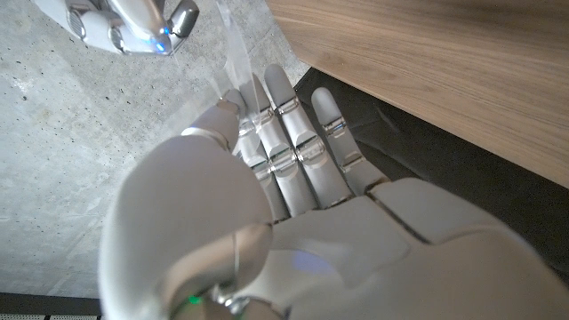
1. What's the distance to the spot at pixel [330, 54] from the camera position?
From where the picture was taken, the spot at pixel [330, 54] is about 21.3 inches away.
2. What's the distance to the spot at pixel [502, 192] from the camera position?
From where the picture was taken, the spot at pixel [502, 192] is about 11.3 inches away.
3. What's the distance to the spot at pixel [463, 166] from the camera position?
From where the picture was taken, the spot at pixel [463, 166] is about 12.9 inches away.
4. What's the distance to the spot at pixel [484, 21] from the camera position?
From where the picture was taken, the spot at pixel [484, 21] is about 7.8 inches away.
5. What's the distance to the spot at pixel [294, 133] from the camera position?
From where the picture was taken, the spot at pixel [294, 133] is about 4.9 inches away.
6. What's the distance to the spot at pixel [48, 234] from the camera position?
From where the picture was taken, the spot at pixel [48, 234] is about 31.4 inches away.
7. I want to know how far the spot at pixel [306, 36] is from the camera.
The estimated depth of the spot at pixel [306, 36] from the camera is 23.3 inches.
